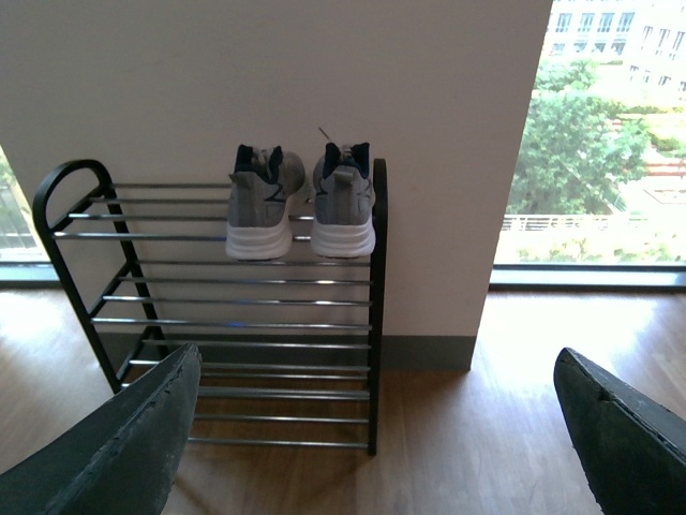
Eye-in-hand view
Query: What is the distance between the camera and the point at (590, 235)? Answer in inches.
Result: 52.5 inches.
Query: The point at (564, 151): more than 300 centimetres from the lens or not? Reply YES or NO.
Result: NO.
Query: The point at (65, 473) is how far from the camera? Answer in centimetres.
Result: 6.1 centimetres.
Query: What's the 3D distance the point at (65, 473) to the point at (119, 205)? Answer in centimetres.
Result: 73.0 centimetres.
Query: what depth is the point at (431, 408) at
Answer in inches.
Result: 36.5 inches.
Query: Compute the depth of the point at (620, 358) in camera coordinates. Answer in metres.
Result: 1.067 metres.
